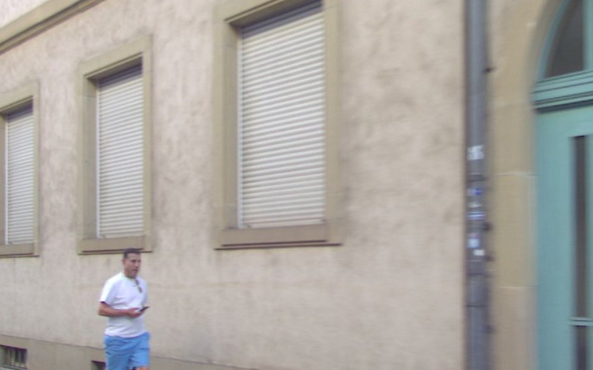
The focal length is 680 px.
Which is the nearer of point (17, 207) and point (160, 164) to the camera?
point (160, 164)

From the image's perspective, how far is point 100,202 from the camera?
8.70 m

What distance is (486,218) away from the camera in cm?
475

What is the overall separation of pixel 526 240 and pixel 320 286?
1.84 meters

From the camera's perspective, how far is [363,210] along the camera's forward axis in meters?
5.47

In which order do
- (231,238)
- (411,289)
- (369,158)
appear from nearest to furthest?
(411,289) < (369,158) < (231,238)

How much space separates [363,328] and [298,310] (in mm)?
745

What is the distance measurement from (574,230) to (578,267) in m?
0.25

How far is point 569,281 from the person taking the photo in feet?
15.0

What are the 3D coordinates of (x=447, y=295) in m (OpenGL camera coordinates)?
(1.11, -0.78, -4.85)

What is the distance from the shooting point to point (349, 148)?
563 cm

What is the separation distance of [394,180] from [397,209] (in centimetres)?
22

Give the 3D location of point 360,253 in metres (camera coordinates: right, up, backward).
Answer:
(0.52, -0.54, -5.44)

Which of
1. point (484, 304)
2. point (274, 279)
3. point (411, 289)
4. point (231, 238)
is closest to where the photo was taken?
point (484, 304)

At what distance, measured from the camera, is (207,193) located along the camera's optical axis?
22.6 feet

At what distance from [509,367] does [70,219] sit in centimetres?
623

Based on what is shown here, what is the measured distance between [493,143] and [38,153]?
22.7 feet

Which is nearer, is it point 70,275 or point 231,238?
point 231,238

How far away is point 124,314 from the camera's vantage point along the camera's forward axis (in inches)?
258

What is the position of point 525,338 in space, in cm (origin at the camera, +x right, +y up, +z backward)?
(157, -102, -450)

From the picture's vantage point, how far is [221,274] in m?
6.58

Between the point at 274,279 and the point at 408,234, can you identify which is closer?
the point at 408,234

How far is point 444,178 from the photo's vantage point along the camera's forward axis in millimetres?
4967
